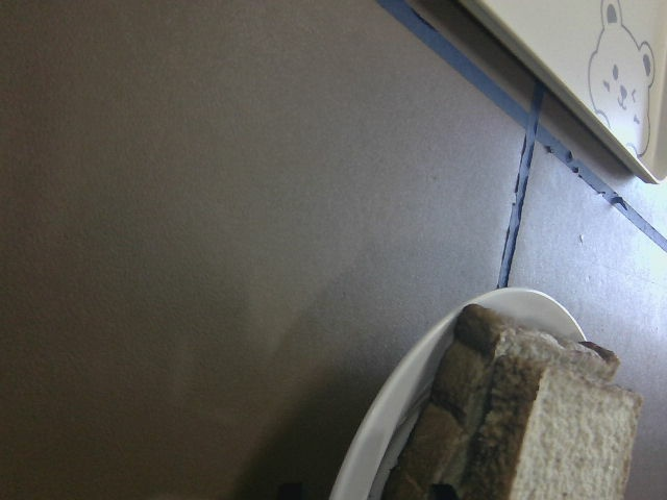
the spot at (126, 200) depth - 133 mm.
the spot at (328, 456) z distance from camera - 181 mm.
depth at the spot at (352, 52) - 182 mm.
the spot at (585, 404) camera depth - 182 mm.
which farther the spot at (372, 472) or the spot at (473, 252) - The spot at (473, 252).
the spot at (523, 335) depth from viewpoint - 174 mm.
